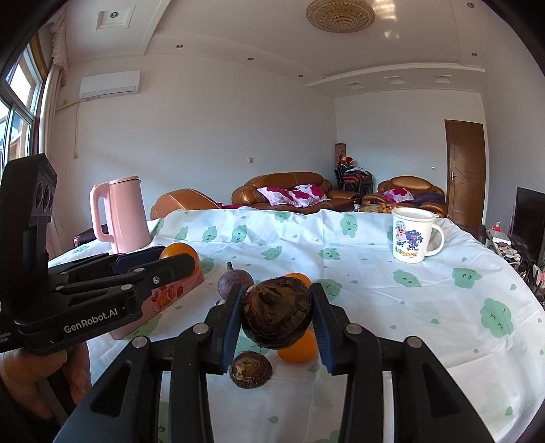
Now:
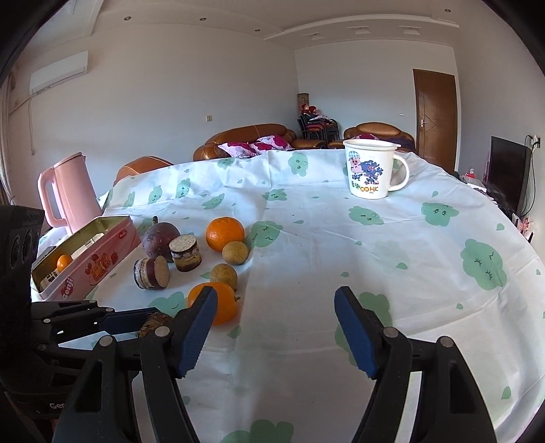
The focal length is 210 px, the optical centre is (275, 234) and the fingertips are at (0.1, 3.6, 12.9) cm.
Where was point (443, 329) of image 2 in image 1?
[462, 366]
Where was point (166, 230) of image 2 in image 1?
[244, 278]
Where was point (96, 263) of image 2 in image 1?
[163, 293]
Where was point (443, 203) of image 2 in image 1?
[470, 268]
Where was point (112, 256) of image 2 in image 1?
[178, 289]
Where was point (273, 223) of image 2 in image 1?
[333, 281]
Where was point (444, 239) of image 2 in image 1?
[469, 298]
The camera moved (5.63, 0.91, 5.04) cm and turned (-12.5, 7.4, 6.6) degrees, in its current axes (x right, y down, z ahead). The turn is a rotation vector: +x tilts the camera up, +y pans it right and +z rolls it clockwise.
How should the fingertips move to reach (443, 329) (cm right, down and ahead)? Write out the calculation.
Match in image 1: (462, 366)
Lens distortion: too large to triangulate
Depth by eye ≈ 11.3 cm
Right of the camera ≈ 13.4 cm
Down from the camera ≈ 7.5 cm
Offset = (right, down, depth) - fingertips = (13.4, 7.5, 11.3) - (0.1, 3.6, 12.9) = (13.3, 3.9, -1.6) cm
Would the fingertips close on that exact spot? no
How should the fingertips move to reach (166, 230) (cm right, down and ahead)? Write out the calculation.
Match in image 1: (244, 278)
Lens distortion: too large to triangulate
Depth by eye ≈ 22.6 cm
Right of the camera ≈ -12.9 cm
Down from the camera ≈ -0.5 cm
Offset = (right, down, depth) - fingertips = (-12.9, -0.5, 22.6) - (0.1, 3.6, 12.9) = (-13.0, -4.1, 9.7) cm
Would the fingertips close on that exact spot? no
